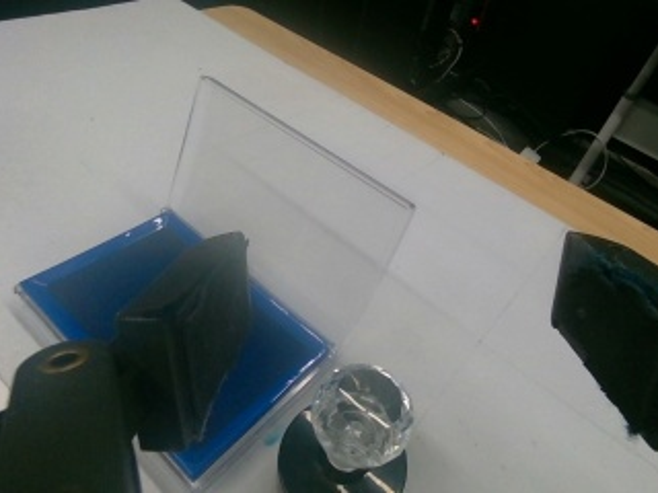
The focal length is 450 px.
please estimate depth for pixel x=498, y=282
Approx. 289 millimetres.
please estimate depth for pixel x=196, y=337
Approx. 72 millimetres.
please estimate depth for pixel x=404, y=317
Approx. 260 millimetres.
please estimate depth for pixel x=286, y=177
Approx. 228 millimetres.
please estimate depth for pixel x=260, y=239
Approx. 250 millimetres.
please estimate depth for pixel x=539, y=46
Approx. 1603 millimetres.
